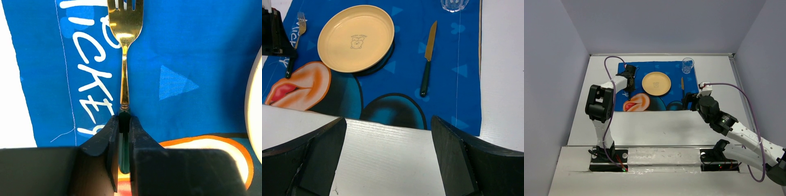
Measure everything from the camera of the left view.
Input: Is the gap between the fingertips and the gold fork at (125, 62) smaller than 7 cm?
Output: yes
